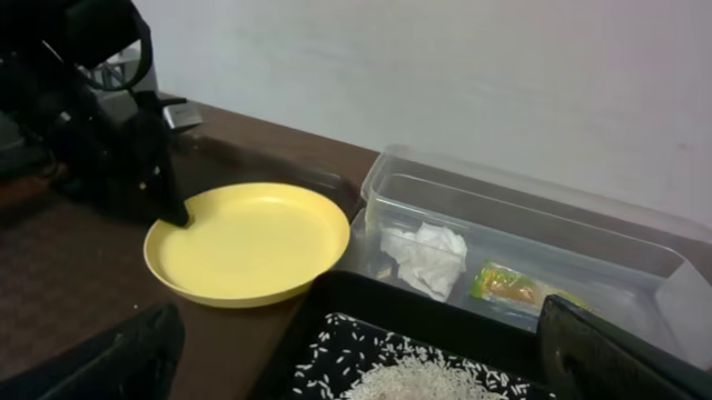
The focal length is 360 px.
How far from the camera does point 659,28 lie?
0.45 meters

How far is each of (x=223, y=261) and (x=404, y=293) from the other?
170 mm

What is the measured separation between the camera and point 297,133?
25.20 inches

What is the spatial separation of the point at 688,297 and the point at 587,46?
1.085ft

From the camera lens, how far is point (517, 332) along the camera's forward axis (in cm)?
27.2

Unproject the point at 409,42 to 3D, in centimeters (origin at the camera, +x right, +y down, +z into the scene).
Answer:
(8.6, -23.5, 54.3)

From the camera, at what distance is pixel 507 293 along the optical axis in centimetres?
33.3

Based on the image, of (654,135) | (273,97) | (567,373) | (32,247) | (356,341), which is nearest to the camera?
(567,373)

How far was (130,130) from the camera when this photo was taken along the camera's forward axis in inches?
12.34

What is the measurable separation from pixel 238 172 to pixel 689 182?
2.088 feet

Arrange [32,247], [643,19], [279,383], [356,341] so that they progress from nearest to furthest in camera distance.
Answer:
[279,383], [356,341], [32,247], [643,19]

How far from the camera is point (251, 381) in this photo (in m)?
0.24

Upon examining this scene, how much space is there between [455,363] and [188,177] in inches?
14.63

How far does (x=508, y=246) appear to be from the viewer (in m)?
0.41

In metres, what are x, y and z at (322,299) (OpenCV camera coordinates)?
(-0.026, 0.085, 0.303)

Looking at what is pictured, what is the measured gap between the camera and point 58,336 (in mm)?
252

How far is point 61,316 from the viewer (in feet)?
0.87

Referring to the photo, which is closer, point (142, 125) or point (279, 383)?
point (279, 383)

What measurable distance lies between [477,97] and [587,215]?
25.3cm

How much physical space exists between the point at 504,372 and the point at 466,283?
0.08 meters

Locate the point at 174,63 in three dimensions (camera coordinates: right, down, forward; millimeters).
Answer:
(-338, -255, 678)

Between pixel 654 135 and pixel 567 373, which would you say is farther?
pixel 654 135

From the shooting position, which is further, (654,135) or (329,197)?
(654,135)
